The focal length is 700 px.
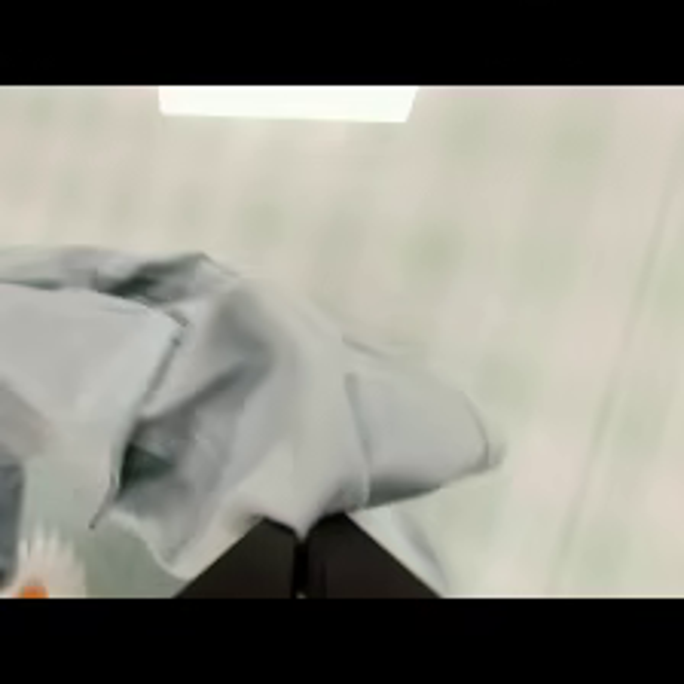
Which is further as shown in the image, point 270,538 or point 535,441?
point 535,441

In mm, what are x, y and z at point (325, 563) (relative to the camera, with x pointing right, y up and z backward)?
(6, -41, -156)

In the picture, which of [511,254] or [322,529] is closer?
[322,529]

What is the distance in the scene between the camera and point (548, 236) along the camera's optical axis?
0.440m

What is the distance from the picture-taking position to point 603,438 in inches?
16.43

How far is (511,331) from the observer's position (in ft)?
1.468

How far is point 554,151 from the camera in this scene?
440 mm

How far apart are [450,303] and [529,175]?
0.094m

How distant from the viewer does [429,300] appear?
47.5 centimetres

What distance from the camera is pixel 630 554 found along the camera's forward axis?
0.403m

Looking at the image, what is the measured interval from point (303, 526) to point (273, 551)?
0.023 meters

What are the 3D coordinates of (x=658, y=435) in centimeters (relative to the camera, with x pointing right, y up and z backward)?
(20.8, -3.2, -40.4)

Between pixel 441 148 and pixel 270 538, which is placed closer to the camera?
pixel 270 538

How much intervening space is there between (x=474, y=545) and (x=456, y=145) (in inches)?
10.41

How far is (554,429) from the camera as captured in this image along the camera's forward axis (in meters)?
0.431

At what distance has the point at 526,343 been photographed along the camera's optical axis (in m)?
0.443

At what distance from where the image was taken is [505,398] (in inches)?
17.54

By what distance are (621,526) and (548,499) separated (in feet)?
0.139

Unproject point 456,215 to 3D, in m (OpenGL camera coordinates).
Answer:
(0.107, 0.111, -0.470)

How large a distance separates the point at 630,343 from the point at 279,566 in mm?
341

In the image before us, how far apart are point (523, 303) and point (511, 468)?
4.13 inches
